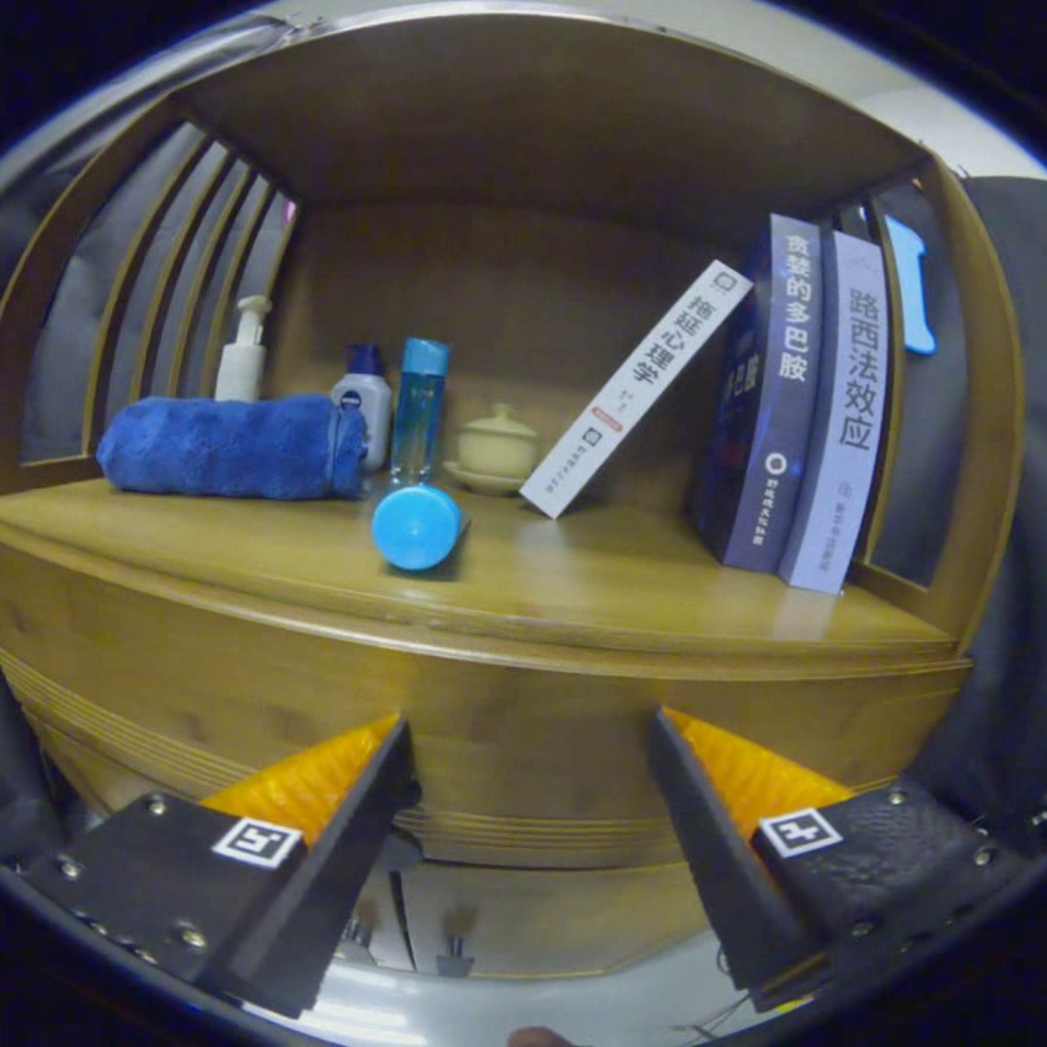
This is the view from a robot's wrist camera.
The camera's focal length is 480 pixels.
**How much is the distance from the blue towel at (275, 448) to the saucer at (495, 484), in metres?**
About 0.183 metres

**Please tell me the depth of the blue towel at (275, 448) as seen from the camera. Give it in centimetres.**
About 24.3 centimetres

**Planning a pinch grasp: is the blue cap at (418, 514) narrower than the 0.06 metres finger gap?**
Yes

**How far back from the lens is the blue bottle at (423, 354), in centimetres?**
About 36.7 centimetres

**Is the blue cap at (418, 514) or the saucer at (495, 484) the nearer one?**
The blue cap

